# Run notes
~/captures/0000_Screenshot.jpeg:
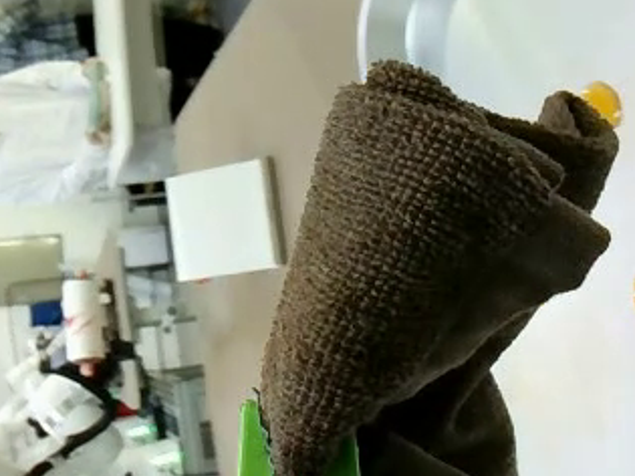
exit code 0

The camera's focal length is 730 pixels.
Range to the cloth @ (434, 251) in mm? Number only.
108

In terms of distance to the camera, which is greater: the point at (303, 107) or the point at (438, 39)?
point at (303, 107)

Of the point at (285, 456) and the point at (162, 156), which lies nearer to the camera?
point at (285, 456)

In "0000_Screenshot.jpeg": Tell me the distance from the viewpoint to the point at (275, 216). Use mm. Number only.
695

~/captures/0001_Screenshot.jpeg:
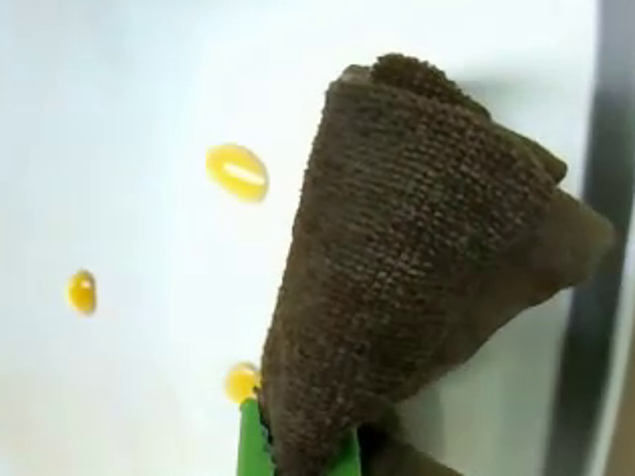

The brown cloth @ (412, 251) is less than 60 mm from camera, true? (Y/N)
N.

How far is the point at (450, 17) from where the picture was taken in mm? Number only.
231

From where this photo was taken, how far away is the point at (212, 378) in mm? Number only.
266

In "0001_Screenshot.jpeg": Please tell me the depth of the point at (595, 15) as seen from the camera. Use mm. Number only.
220

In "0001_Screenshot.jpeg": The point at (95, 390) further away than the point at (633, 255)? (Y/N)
Y.

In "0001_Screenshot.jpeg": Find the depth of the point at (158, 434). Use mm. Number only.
274

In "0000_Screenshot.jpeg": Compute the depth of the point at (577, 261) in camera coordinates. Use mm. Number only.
119

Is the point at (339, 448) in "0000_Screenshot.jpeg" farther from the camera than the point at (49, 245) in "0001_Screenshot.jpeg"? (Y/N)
N.

